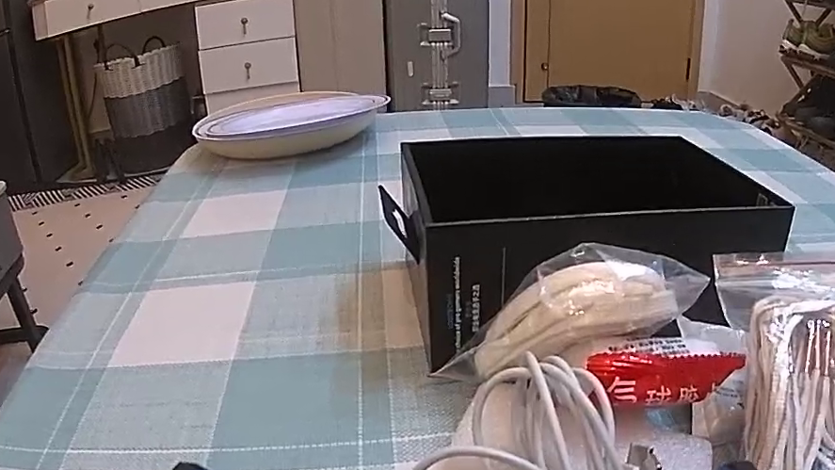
Question: Quick check: width of the red-edged packet at (666, 371), in m?
Answer: ~0.023 metres

Question: Let me know the depth of the red-edged packet at (666, 371). Report lengths in m.
Answer: ~0.187 metres

